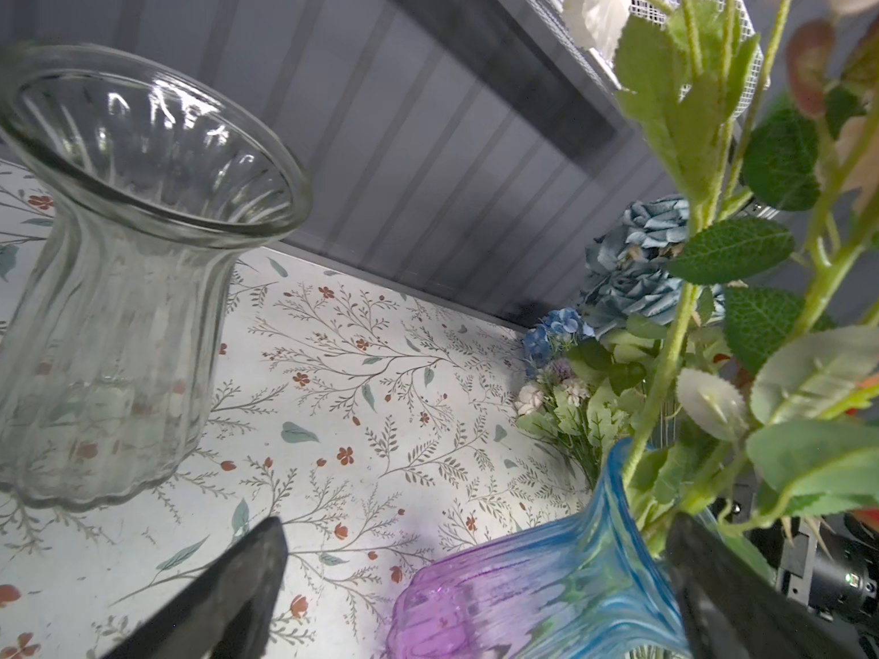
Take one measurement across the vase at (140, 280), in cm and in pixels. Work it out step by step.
True span ~ 22.5 cm
Edges: (132, 495), (149, 61)
Apparent span = sqrt((149 - 132)**2 + (495 - 61)**2) = 434 px
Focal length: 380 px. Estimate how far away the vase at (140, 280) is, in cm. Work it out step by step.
Depth = focal length * true span / apparent span = 380 * 22.5 / 434 = 19.7 cm
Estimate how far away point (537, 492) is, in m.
0.477
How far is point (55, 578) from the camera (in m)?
0.200
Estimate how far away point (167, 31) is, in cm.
32.7
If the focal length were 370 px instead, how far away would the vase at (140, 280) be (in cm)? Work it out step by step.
Depth = focal length * true span / apparent span = 370 * 22.5 / 434 = 19.2 cm
